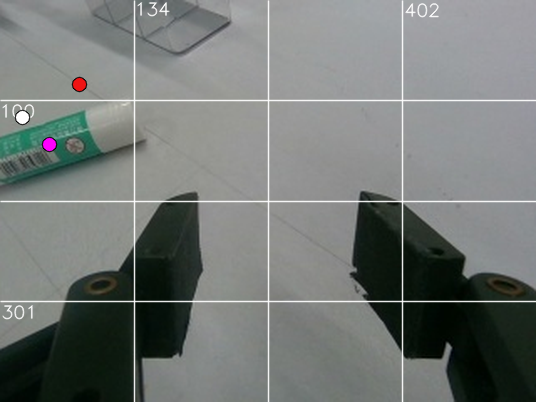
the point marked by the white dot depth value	235 mm
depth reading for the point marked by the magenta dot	185 mm
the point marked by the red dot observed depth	252 mm
